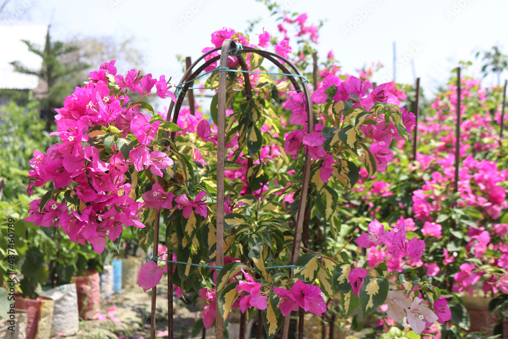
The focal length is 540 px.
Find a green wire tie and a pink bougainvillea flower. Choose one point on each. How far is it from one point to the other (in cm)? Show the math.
Green wire tie: at (214, 267), depth ≈ 89.0 cm
Pink bougainvillea flower: at (252, 294), depth ≈ 83.7 cm
Difference in the image plane ≈ 7.2 cm
Depth difference = 89.0 - 83.7 = 5.3 cm
Straight-line distance = √(difference in the image plane² + depth difference²) = √(7.2² + 5.3²) = 8.9 cm
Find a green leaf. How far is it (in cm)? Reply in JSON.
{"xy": [373, 294], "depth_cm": 82.4}
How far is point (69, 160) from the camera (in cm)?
79.1
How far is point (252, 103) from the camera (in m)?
1.10
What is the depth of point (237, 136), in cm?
113.0
